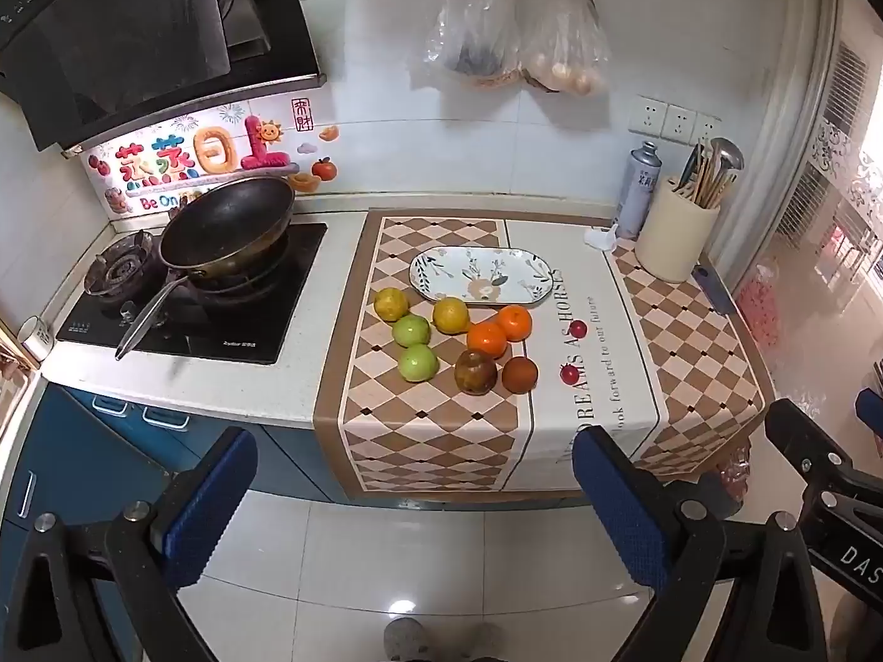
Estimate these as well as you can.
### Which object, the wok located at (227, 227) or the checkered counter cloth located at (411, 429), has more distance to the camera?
Looks like the wok.

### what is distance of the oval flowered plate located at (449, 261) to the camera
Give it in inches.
Looks like 30.5 in.

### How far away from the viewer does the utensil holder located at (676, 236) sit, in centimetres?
65.2 cm, roughly.

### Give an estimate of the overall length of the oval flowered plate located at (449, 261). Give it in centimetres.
Best guess, 28.3 cm.

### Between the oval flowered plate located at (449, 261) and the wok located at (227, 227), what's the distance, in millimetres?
Looks like 509 mm.

